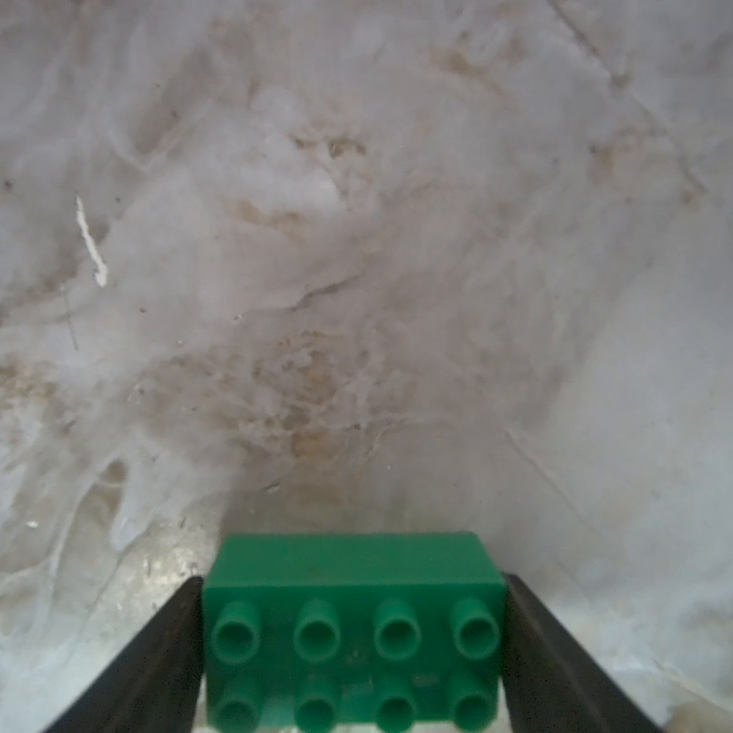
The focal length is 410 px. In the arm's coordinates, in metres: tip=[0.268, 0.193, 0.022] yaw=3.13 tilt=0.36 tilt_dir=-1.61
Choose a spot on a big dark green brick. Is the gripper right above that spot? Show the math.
Big dark green brick: at (350, 628)
Where the gripper would land: (356, 599)
Error right in the picture ≈ -0.001 m
Error up in the picture ≈ 0.001 m
Picture right, in the arm's axes = (cos(yaw), sin(yaw)) = (cos(3.13), sin(3.13)) = (-1.000, 0.012)
Picture up, in the arm's axes = (-sin(yaw), cos(yaw)) = (-0.012, -1.000)
Move = error right * picture right + error up * picture up = -0.001 * (-1.000, 0.012) + 0.001 * (-0.012, -1.000) = (0.001, -0.001) m
Target = tip + move = (0.268, 0.193) + (0.001, -0.001) = (0.269, 0.192) m
Distance to move = sqrt(0.001^2 + (-0.001)^2) = 0.001 m
Lined up (within 0.02 m)? 0.001 < 0.02, so yes
